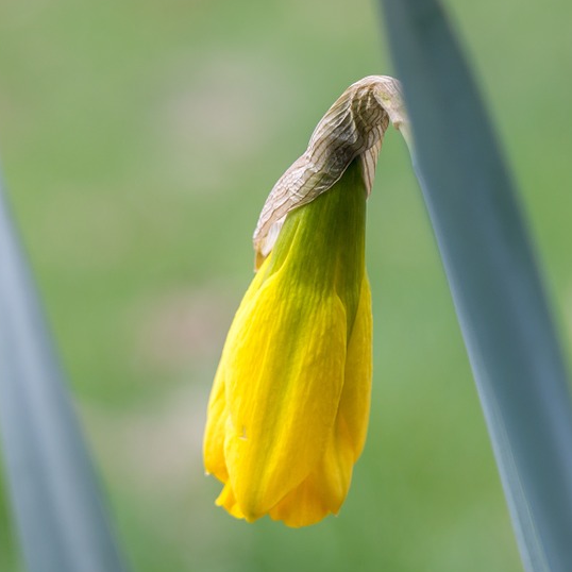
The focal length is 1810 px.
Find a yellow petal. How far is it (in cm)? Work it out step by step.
Position in the image: (281, 391)
Opposite edges: (256, 517), (303, 283)
Apparent size = sqrt((303 - 256)**2 + (517 - 283)**2) = 239 px
Physical size ~ 3.5 cm
Depth = focal length * physical size / apparent size = 1810 * 3.5 / 239 = 26.5 cm
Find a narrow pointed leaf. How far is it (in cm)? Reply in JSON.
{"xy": [66, 517], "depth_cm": 26.4}
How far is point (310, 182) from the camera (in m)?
0.264
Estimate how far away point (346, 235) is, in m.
0.268
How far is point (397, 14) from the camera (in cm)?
23.8
